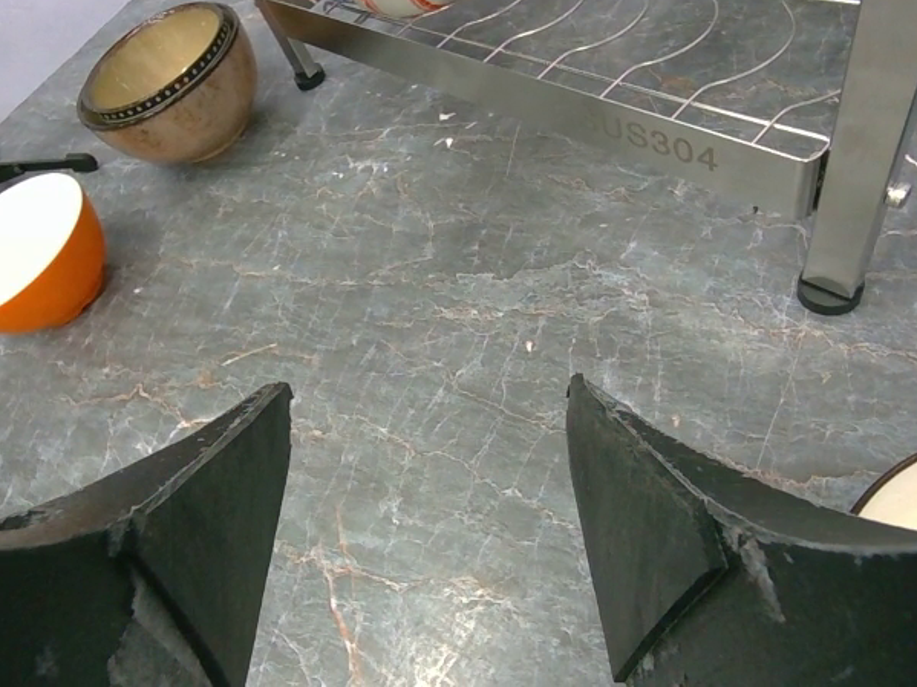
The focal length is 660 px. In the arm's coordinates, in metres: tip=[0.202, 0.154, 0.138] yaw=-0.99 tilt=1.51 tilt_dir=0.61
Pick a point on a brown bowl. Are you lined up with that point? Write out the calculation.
Brown bowl: pixel (164, 101)
Where the gripper would land if it went straight down: (547, 556)
Gap right in the picture ≈ -0.203 m
Gap up in the picture ≈ 0.281 m
Picture right, in the arm's axes = (cos(yaw), sin(yaw)) = (cos(-0.99), sin(-0.99)) = (0.549, -0.836)
Picture up, in the arm's axes = (-sin(yaw), cos(yaw)) = (0.836, 0.549)
Move = gap right × picture right + gap up × picture up = -0.203 × (0.549, -0.836) + 0.281 × (0.836, 0.549) = (0.123, 0.324) m
Goal = tip + move = (0.202, 0.154) + (0.123, 0.324) = (0.325, 0.478) m
Distance to move = √(0.123² + 0.324²) = 0.347 m
Lined up (within 0.02 m)? 0.347 ≥ 0.02, so no
